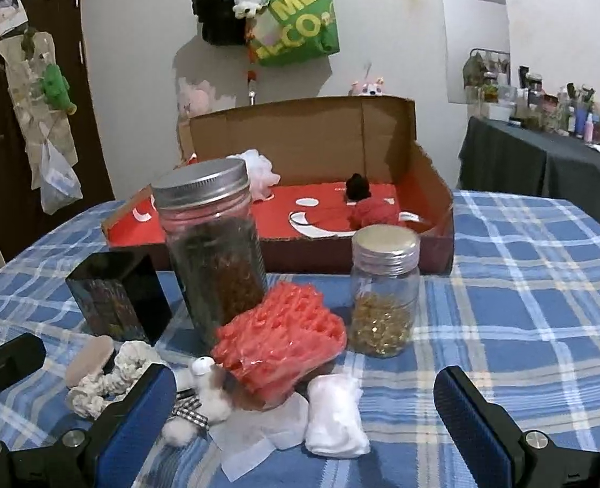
Prompt: Depth of the spot at (390, 302) from the viewer? Tell me briefly.
Response: Looks like 18.8 cm.

Prompt: Camera distance of the spot at (159, 385)? Tell me briefly.
Response: I'd estimate 9.3 cm.

Prompt: Tell me the distance from the viewpoint to the spot at (479, 233). Tell me briefly.
Response: The depth is 33.8 cm.

Prompt: What's the distance from my viewpoint to the spot at (39, 348)? Tell me briefly.
Response: Roughly 11.6 cm.

Prompt: I'd like the distance from the camera to the spot at (275, 80). Tell me briefly.
Response: About 129.1 cm.

